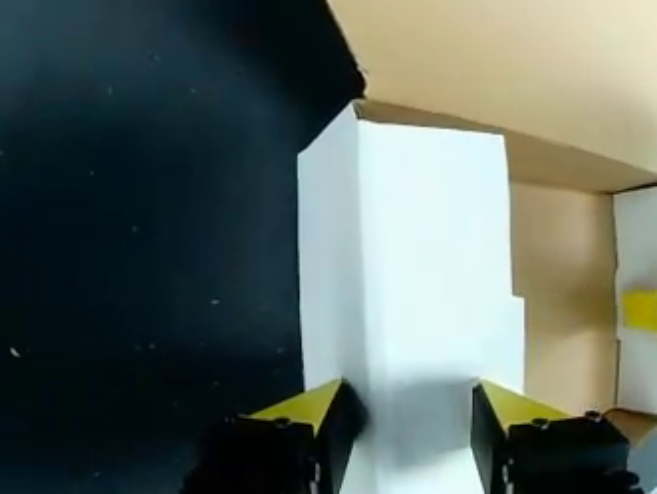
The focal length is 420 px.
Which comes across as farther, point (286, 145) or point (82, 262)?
point (286, 145)

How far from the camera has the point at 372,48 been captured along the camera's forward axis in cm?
9.4

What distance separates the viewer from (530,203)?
0.562 feet

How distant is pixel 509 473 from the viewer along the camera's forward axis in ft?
0.22

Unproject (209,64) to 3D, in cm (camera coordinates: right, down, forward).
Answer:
(-4.0, -5.7, 12.2)

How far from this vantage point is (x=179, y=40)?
0.387 ft

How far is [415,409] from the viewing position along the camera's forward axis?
10.0 cm

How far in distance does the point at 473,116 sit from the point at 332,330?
7.4 centimetres

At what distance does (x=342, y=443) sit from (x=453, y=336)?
0.04m

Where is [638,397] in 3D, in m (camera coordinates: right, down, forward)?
(0.170, 0.090, 0.179)

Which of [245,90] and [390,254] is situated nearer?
[390,254]

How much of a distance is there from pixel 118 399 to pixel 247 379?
0.04m

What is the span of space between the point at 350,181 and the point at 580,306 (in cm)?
15.4

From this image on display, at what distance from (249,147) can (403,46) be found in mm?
57

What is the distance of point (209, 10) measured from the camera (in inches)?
4.79

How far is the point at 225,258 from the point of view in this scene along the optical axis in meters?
0.12

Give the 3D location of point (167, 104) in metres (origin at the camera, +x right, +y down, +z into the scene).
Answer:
(-0.051, -0.042, 0.117)

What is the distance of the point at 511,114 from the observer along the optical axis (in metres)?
0.12

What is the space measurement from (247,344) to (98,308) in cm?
4.7

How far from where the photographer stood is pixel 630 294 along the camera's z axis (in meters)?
0.19

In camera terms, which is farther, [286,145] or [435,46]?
[286,145]
